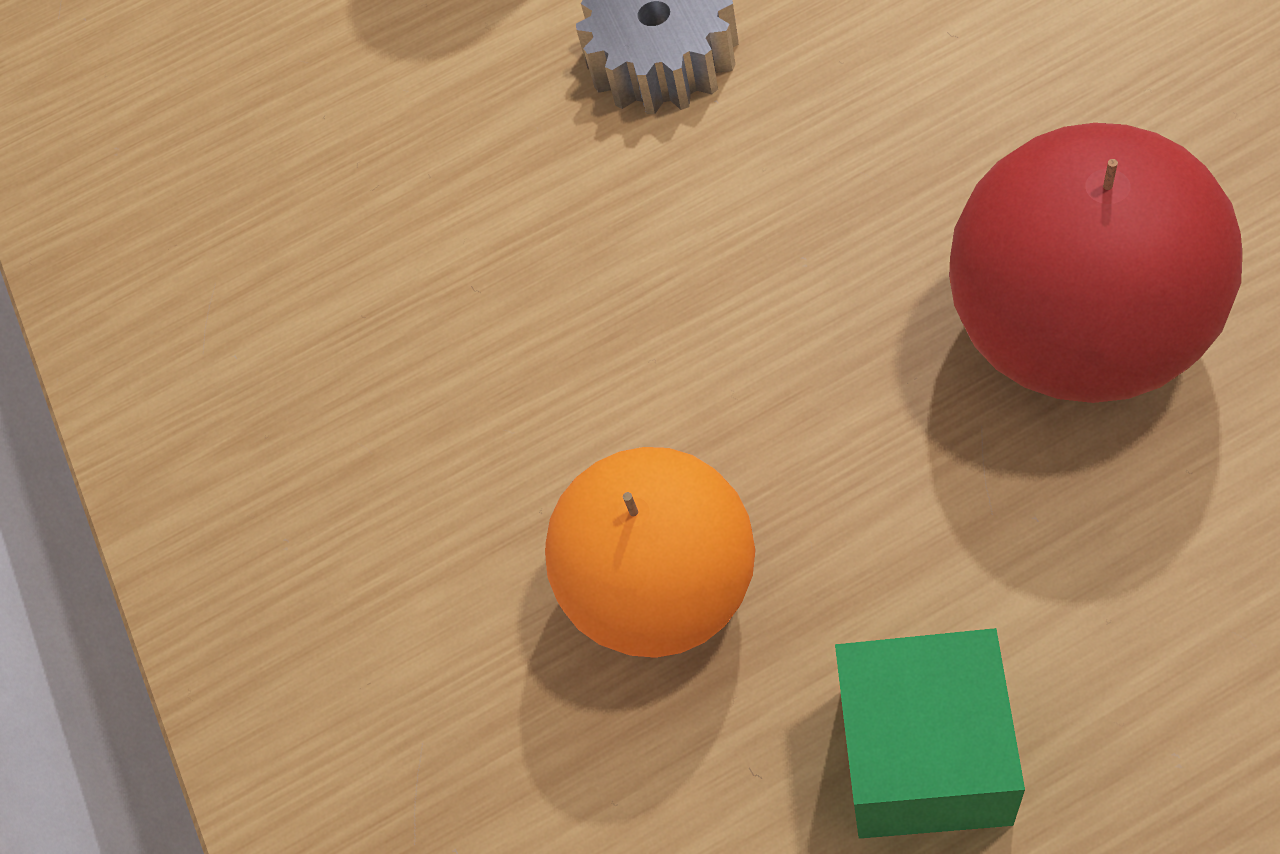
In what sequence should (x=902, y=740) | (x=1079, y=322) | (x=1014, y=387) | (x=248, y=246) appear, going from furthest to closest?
(x=248, y=246) > (x=1014, y=387) > (x=1079, y=322) > (x=902, y=740)

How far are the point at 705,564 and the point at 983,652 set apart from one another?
0.247 feet

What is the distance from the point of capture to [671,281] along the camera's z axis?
478mm

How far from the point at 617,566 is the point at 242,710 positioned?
0.452 feet

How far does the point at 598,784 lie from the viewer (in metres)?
0.402

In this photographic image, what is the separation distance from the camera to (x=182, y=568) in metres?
0.457

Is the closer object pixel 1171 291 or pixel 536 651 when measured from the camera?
pixel 1171 291

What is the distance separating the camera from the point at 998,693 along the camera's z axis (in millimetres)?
354

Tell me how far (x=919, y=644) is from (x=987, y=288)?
0.103 m

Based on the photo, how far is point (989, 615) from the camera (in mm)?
406

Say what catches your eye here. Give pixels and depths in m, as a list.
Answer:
- gear (657, 48): 0.499 m

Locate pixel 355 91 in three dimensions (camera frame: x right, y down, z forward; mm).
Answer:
(-110, -129, 542)

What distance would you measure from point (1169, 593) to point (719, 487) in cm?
13.3

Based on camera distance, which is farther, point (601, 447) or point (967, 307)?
point (601, 447)

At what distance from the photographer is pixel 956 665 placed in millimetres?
359

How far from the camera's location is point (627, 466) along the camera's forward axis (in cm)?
38.9

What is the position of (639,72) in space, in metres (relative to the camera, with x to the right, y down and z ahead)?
(0.000, -0.125, 0.495)

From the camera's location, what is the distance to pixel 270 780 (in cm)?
41.9
